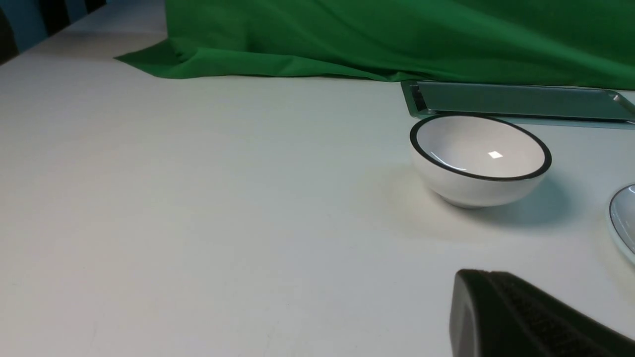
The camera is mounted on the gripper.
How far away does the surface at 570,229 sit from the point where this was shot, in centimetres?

The camera is 37.5cm from the surface at 570,229.

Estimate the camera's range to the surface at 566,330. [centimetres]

8.8cm from the camera.

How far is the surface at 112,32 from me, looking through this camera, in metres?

About 0.785m from the camera.

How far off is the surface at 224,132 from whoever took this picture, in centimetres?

50.0cm or so.

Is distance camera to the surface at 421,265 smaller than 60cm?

yep

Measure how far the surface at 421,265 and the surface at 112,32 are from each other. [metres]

0.706m or so.

